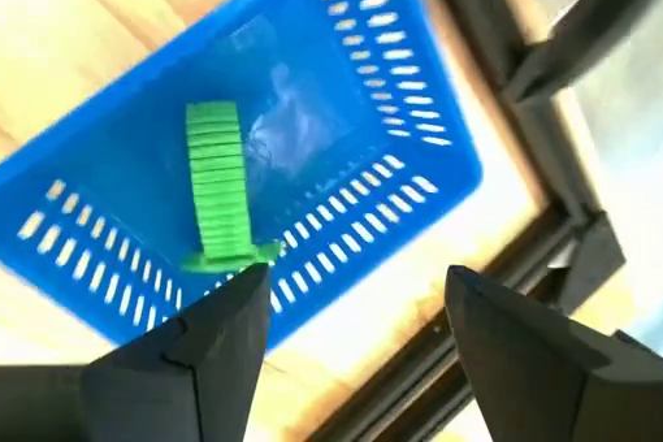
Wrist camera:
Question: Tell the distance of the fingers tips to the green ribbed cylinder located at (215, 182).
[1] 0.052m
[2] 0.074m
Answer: 2

